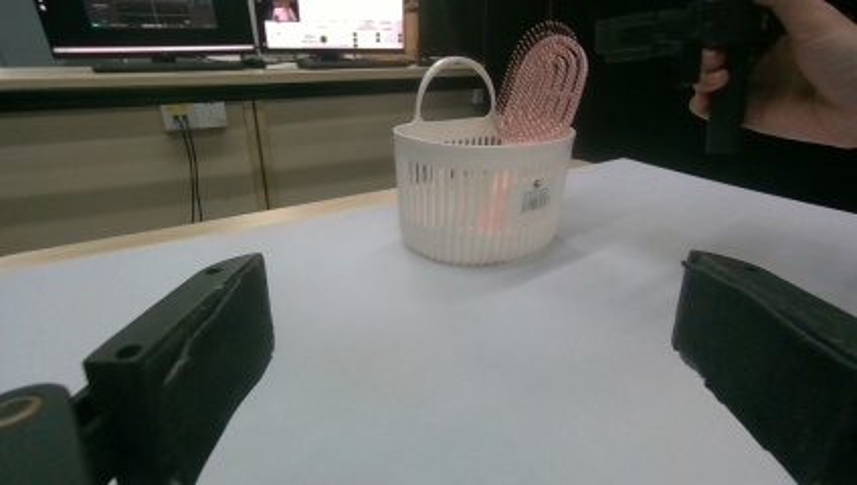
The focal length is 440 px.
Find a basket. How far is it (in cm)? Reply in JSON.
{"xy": [480, 186], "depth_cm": 32.5}
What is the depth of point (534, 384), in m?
0.24
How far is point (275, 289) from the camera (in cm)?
32.3
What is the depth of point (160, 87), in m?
1.20
